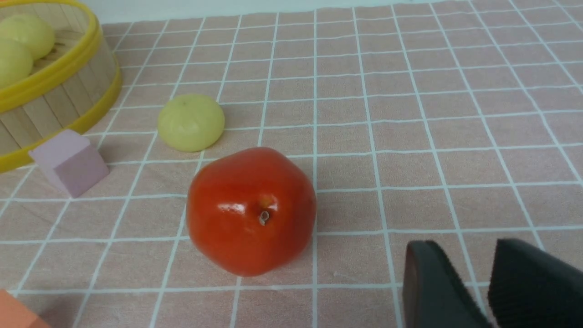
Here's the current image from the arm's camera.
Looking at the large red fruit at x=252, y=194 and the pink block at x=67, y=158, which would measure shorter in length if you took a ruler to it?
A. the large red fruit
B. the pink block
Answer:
B.
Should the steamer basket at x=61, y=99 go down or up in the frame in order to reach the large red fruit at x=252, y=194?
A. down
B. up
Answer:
A.
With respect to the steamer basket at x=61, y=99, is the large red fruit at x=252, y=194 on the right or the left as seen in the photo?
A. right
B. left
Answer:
A.
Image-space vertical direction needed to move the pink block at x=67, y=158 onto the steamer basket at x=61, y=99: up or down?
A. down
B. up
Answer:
B.
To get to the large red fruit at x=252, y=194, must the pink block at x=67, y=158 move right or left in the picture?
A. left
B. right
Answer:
B.
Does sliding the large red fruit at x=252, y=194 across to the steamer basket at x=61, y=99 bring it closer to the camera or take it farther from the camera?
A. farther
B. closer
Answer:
A.
